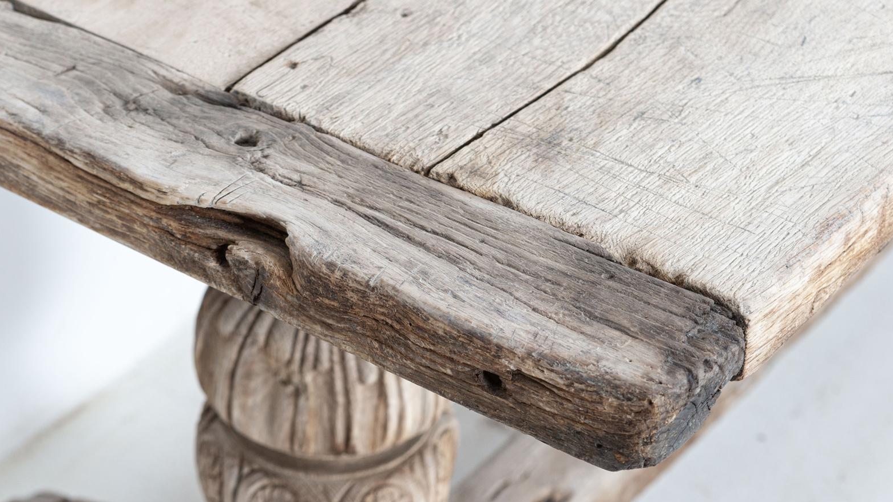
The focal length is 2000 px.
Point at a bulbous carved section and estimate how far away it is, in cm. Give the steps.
Pixel: (325, 499)
Edges: (206, 497), (446, 501)
Size in pixels = √((446 - 206)² + (501 - 497)²) = 240 px
Actual size ≈ 16.5 cm
Depth = focal length × actual size / size in pixels = 2000 × 16.5 / 240 = 137.5 cm
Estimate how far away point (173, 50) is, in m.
1.225
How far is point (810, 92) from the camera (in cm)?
118.5
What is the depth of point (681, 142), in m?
1.147
